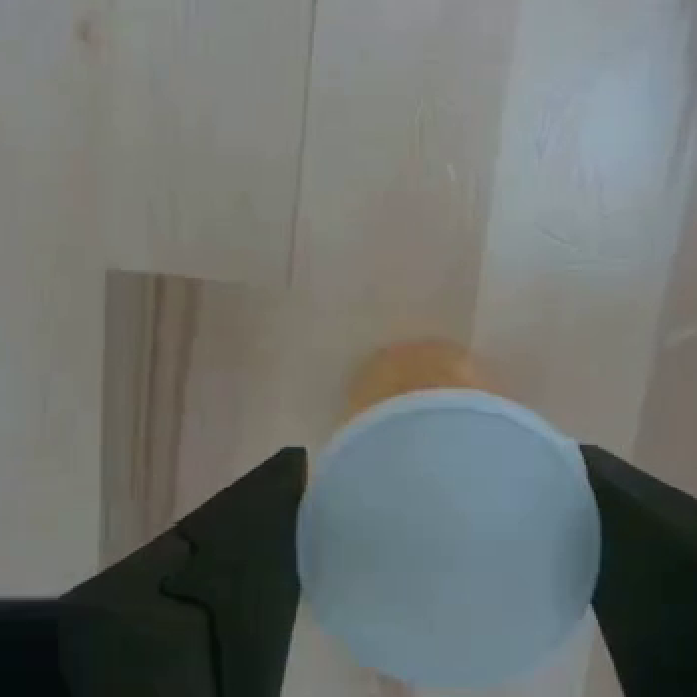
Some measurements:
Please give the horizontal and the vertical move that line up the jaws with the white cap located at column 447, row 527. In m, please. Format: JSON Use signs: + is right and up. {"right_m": 0.000, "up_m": -0.002}
